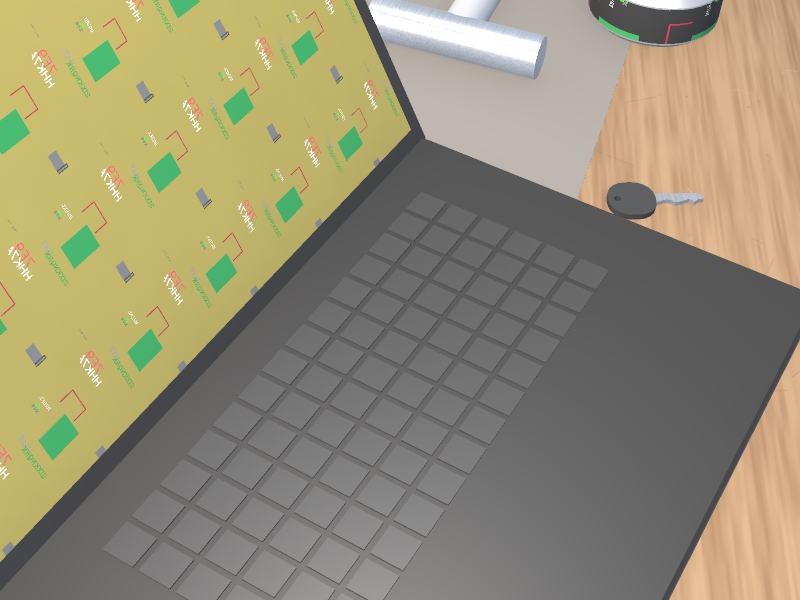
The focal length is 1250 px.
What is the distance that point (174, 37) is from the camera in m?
0.568

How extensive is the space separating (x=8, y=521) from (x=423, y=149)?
313 millimetres

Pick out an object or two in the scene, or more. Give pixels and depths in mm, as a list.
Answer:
- key (643,200): 691 mm

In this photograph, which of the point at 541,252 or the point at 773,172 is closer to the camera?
the point at 541,252

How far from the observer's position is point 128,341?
1.807 feet

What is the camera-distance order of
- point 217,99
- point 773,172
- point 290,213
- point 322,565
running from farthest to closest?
point 773,172
point 290,213
point 217,99
point 322,565

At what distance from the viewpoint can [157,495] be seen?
0.536 m

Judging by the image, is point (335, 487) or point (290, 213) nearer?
point (335, 487)

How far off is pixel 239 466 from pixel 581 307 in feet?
0.619

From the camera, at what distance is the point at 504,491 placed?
544 mm

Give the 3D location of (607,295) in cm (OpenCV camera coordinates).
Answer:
(10.4, -0.2, 62.8)

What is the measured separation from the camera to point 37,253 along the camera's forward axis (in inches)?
20.25

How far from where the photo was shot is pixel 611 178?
0.709 m

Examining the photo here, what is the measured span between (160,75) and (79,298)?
0.109 metres

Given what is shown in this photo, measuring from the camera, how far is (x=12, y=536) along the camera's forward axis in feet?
1.664

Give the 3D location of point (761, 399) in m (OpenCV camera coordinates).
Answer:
(0.169, 0.046, 0.584)

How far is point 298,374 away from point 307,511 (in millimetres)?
76

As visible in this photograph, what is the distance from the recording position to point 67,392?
1.727 feet
